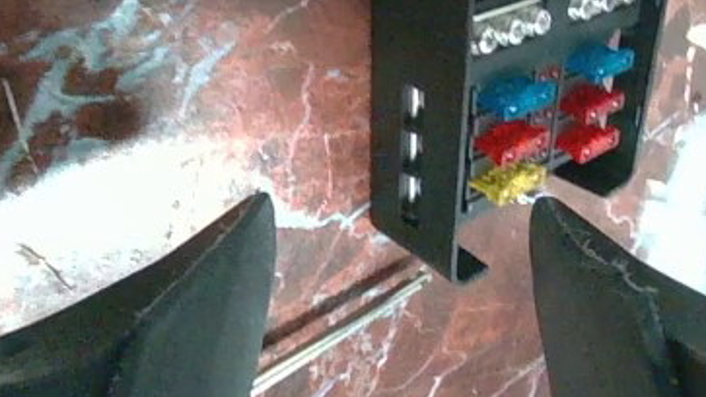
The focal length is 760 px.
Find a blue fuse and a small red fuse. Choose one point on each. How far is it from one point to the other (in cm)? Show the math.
Blue fuse: pixel (594, 61), depth ≈ 21.2 cm
Small red fuse: pixel (586, 104), depth ≈ 21.4 cm
Gap across the image ≈ 1.2 cm
Depth gap = 21.4 − 21.2 = 0.2 cm
Total distance = √(gap across the image² + depth gap²) = √(1.2² + 0.2²) = 1.2 cm
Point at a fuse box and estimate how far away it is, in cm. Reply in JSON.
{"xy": [516, 20], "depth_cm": 18.3}
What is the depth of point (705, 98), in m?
0.343
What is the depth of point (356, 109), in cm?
19.5
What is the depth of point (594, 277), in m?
0.104
